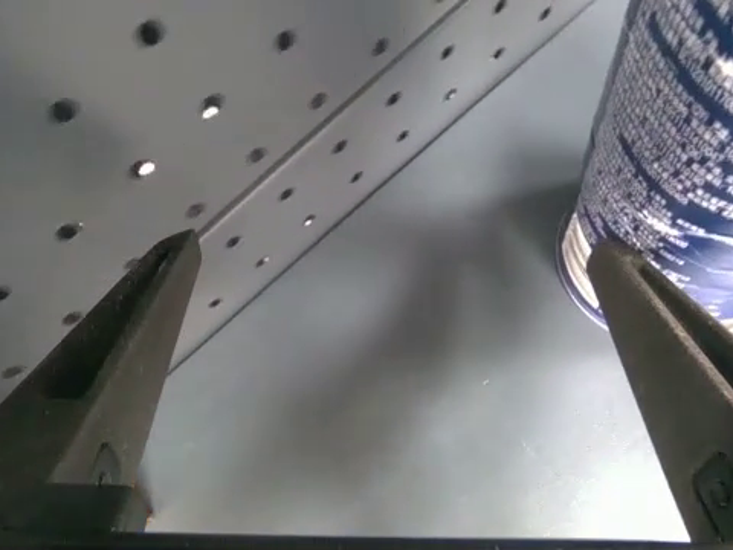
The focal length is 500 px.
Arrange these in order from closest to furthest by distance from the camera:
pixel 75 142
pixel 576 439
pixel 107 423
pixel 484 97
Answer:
pixel 107 423, pixel 75 142, pixel 576 439, pixel 484 97

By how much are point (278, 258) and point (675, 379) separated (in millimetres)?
155

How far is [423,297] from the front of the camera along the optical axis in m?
0.204

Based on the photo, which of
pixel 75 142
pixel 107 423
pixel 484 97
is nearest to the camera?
pixel 107 423

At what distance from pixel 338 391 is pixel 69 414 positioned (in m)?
0.134

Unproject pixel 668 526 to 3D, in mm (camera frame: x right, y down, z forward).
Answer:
(98, 82, 164)

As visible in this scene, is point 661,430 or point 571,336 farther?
point 571,336

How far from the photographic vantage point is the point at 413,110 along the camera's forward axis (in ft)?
0.653

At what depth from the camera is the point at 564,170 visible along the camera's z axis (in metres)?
0.206

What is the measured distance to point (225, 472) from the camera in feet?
0.660

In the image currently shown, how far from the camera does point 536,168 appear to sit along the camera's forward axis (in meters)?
0.209

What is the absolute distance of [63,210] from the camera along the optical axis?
131 mm

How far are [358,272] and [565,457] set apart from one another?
10.5 centimetres

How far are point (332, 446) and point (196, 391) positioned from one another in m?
0.065

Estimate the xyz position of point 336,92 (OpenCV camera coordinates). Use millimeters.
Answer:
(-10, -60, 166)

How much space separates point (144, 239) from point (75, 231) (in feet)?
0.070

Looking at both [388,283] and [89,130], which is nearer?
[89,130]

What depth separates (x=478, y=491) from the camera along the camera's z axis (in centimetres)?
17.9

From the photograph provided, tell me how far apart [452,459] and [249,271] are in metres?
0.108

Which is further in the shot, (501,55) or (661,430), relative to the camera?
(501,55)

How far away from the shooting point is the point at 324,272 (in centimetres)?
21.7

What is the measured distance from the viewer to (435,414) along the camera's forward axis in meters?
0.190

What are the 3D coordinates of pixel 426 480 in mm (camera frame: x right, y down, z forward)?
(22, 75, 184)
